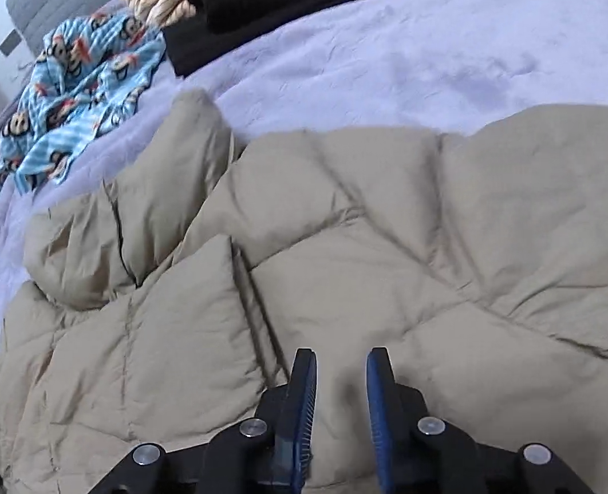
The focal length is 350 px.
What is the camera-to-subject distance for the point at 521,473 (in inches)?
2.06

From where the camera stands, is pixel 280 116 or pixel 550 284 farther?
pixel 280 116

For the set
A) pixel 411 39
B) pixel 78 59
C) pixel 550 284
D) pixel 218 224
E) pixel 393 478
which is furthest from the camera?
pixel 78 59

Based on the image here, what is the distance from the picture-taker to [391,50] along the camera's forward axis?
0.303 metres

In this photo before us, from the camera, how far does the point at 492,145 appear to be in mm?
168

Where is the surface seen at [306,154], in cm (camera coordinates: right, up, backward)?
(0.1, 5.4, -20.2)

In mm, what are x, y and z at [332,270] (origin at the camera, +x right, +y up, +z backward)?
(13, -11, -166)

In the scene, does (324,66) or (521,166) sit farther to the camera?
(324,66)

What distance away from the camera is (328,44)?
0.338m

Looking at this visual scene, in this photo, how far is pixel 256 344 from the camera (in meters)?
0.153

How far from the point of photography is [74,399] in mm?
177

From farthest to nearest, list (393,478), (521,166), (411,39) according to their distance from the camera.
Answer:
(411,39) > (521,166) > (393,478)

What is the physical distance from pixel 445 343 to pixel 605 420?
7.7 centimetres

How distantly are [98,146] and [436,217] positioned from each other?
44.0 centimetres

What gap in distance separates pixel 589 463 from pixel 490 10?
418 millimetres

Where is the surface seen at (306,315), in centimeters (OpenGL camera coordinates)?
(0.1, -3.1, -16.0)

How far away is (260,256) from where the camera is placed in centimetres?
18.9

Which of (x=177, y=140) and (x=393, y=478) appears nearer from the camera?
(x=393, y=478)

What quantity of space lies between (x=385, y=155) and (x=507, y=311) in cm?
10.4

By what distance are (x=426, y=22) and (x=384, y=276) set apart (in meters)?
0.312

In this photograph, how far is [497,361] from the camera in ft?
0.387

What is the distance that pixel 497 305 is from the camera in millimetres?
134

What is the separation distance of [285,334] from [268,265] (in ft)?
0.127
